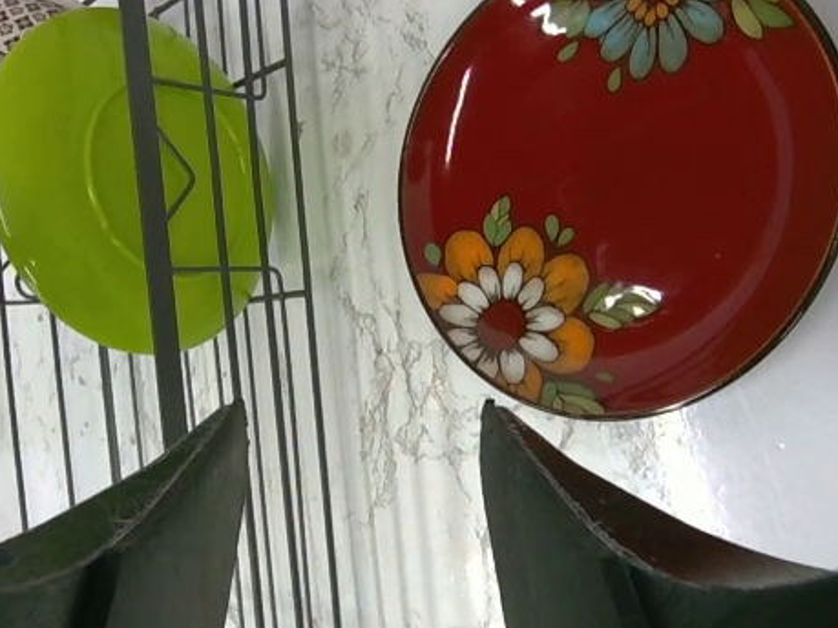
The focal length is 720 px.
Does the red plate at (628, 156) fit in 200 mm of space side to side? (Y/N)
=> Y
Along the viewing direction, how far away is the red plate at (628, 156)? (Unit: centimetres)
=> It's roughly 24.0 cm from the lens.
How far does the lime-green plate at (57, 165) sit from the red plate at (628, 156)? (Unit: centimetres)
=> Roughly 20.8 cm in a straight line.
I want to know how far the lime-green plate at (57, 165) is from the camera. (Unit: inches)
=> 10.6 in from the camera.
